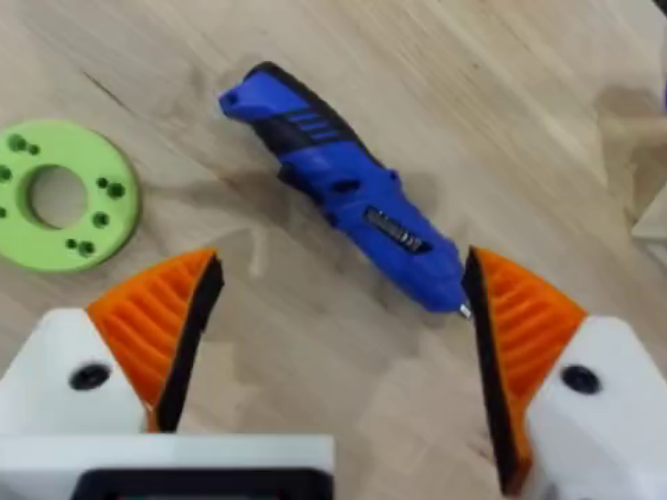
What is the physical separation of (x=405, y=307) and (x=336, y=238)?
0.238 ft

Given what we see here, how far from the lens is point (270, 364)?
351 mm

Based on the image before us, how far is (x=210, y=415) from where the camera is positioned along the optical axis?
34.5 centimetres

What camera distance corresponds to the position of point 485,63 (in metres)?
0.368

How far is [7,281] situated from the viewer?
0.308 metres

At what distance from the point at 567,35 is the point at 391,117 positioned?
154mm

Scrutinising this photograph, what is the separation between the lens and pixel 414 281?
0.326 metres

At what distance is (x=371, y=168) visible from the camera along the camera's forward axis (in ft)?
1.032

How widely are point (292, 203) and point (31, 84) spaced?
0.569ft

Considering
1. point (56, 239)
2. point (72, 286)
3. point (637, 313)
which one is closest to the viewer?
point (56, 239)

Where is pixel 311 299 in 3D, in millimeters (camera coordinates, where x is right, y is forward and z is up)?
(-15, 354, -34)

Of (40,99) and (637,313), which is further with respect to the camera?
(637,313)

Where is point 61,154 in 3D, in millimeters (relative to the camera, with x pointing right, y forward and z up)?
(-157, 290, 55)

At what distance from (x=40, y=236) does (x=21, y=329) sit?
6.6 cm

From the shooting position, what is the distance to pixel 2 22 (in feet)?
0.962

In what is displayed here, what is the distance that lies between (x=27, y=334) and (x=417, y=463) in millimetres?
284

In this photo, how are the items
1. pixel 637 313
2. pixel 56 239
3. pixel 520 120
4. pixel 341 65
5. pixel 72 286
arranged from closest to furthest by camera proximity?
pixel 56 239 < pixel 72 286 < pixel 341 65 < pixel 520 120 < pixel 637 313

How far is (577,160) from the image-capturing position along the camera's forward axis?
39.3cm

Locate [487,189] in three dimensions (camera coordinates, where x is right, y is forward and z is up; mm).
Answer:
(114, 378, 45)

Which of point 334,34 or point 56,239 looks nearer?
point 56,239

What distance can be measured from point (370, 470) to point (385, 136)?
24.2cm

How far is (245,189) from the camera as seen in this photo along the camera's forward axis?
0.336 m

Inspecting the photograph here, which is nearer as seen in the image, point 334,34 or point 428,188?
point 334,34
